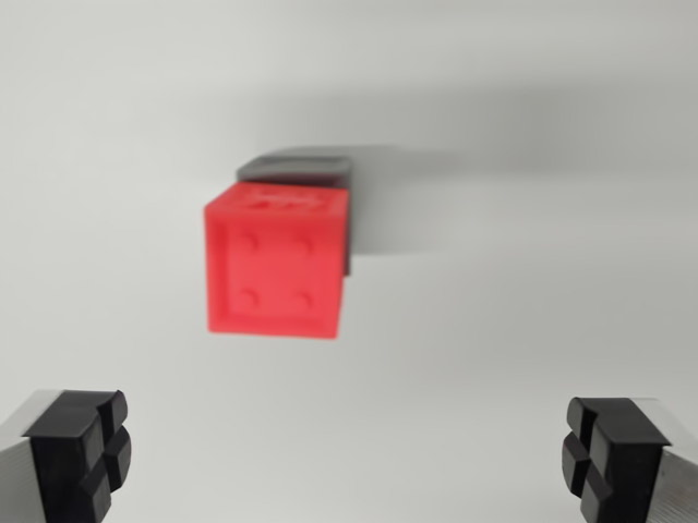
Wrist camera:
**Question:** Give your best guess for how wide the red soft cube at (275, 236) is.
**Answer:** I'd put it at 5.5 cm.

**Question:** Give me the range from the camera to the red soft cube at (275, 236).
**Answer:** Roughly 22.0 cm from the viewpoint.

